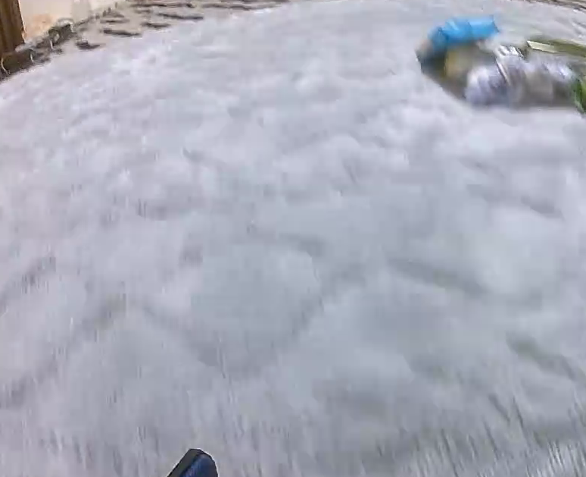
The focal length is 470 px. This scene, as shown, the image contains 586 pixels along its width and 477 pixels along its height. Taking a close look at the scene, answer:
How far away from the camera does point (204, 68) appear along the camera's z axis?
1.421 ft

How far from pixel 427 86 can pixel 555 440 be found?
26.9cm

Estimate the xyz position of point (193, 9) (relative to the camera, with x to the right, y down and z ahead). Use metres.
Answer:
(-0.265, -0.550, 1.018)

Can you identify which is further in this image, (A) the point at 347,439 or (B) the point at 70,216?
(B) the point at 70,216

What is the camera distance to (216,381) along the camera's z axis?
0.15 m

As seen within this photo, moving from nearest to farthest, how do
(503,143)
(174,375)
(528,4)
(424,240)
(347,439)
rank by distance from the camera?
(347,439), (174,375), (424,240), (503,143), (528,4)

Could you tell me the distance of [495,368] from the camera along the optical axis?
13.4cm

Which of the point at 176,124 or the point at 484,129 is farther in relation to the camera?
the point at 176,124

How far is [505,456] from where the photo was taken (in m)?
0.12

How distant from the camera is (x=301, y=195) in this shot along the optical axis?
21.8cm

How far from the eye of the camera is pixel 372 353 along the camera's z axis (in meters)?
0.15

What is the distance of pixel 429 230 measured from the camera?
0.18 metres

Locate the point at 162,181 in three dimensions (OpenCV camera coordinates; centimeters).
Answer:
(-7.2, -3.2, 24.9)

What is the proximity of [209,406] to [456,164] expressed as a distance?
0.16 meters

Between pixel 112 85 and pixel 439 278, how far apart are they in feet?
1.36

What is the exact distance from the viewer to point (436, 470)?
12.1 cm

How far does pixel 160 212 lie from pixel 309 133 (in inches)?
4.03

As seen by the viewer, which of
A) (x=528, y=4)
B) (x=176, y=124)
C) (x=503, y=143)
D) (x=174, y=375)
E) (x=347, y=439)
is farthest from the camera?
(x=528, y=4)

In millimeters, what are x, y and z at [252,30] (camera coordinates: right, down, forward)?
(-64, -265, 559)

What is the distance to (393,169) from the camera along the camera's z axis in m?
0.23

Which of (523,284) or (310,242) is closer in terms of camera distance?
(523,284)

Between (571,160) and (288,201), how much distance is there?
14.6 centimetres

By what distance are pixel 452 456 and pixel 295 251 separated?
98 mm
